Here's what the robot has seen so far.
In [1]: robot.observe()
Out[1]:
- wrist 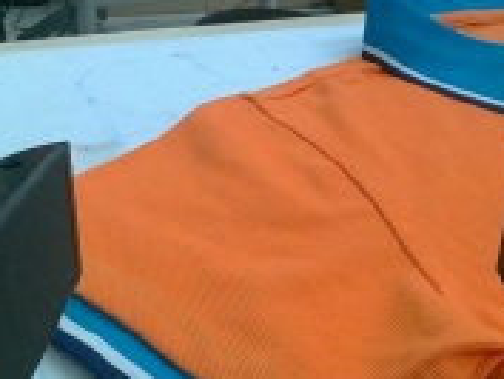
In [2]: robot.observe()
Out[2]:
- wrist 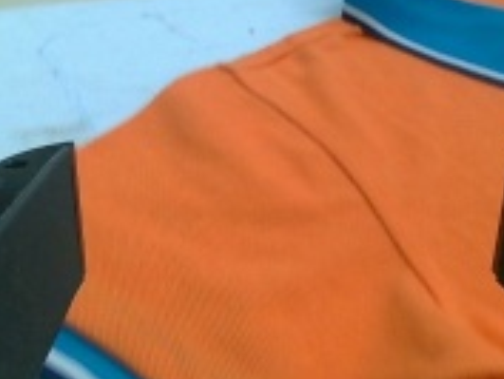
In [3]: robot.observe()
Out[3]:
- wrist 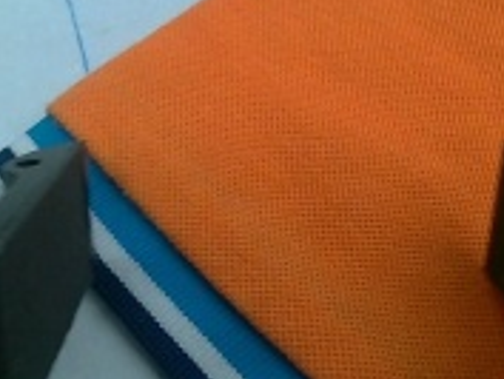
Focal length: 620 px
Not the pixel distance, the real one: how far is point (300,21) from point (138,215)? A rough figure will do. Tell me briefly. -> 6 centimeters
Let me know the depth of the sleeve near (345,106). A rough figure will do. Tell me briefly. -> Around 12 centimeters.
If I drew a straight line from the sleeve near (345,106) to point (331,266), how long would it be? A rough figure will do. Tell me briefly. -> About 3 centimeters.
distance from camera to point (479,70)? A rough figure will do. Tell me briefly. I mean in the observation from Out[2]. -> About 31 centimeters from the camera.
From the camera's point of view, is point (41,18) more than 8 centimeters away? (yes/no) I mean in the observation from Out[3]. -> yes
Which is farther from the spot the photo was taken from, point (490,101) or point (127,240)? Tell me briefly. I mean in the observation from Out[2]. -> That would be point (490,101).
